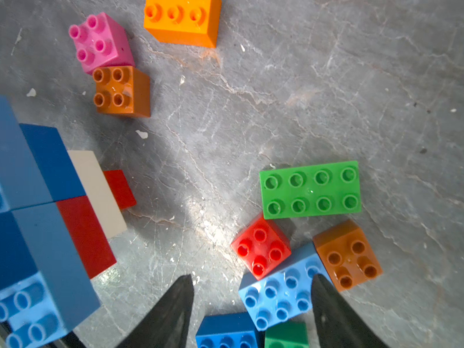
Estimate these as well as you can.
If the pink brick at x=98, y=36 and the long blue brick at x=276, y=297 traded places in a tray, with the long blue brick at x=276, y=297 moving to where the pink brick at x=98, y=36 is, which way in the image would the long blue brick at x=276, y=297 move, left or right?

Left.

Scanning the gripper right-to-left across the camera view, does it line up with the green brick at x=319, y=190 before or after crossing where it is now?

Before.

In the camera's view, which way, right or left, should the pink brick at x=98, y=36 be pushed to move it away from the gripper?

Left.

If a horizontal line swept up the image from its bottom edge, which would it touch first, the long blue brick at x=276, y=297 or the green brick at x=319, y=190?

The long blue brick.

Which of the image's two halves, left or right, should you print if you want the green brick at x=319, y=190 out of the print?

Left.

Sorting by position in the frame with the highest in the image listed first, which of the green brick at x=319, y=190 or the long blue brick at x=276, y=297 comes first?

The green brick.

